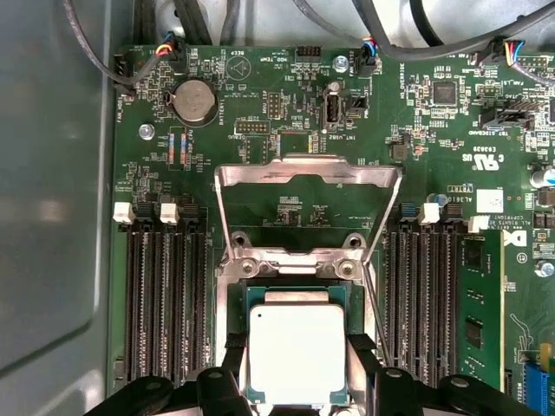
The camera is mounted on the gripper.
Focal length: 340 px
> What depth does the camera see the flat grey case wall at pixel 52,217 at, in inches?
5 inches
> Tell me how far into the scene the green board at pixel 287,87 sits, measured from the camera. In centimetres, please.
17 centimetres
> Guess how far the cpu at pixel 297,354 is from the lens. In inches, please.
6 inches
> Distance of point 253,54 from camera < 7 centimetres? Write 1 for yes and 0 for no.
0
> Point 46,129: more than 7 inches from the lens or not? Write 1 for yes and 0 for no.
0
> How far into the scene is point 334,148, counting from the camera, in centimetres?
17 centimetres
